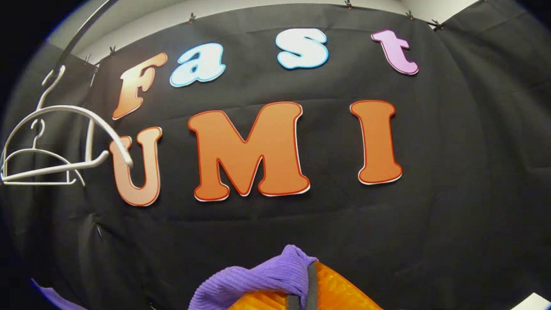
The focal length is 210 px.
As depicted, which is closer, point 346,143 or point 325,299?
point 325,299

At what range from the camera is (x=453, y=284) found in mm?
524

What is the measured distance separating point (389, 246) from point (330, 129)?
53.4 centimetres

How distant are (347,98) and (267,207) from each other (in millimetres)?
510

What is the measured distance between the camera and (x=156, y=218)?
0.69 metres

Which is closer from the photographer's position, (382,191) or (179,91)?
(382,191)

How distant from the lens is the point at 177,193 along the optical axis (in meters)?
0.69

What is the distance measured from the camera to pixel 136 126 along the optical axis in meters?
0.75

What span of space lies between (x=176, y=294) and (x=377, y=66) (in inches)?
54.98

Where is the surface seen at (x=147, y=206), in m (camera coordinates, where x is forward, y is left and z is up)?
(0.699, 0.532, -0.219)

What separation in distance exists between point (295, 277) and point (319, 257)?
629mm

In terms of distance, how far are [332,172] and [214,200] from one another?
0.41 m

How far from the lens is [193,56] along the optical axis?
2.579 feet

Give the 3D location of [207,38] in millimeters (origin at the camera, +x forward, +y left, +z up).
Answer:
(800, 336, 633)

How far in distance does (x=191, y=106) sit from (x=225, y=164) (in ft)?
0.98

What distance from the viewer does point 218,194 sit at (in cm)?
67.1

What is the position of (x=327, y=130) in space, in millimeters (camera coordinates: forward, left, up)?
(670, -173, 94)

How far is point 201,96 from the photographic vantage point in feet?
2.41

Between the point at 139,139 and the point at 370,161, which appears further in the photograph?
the point at 139,139

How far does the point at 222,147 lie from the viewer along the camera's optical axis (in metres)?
0.69

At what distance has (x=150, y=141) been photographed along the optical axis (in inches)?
28.52
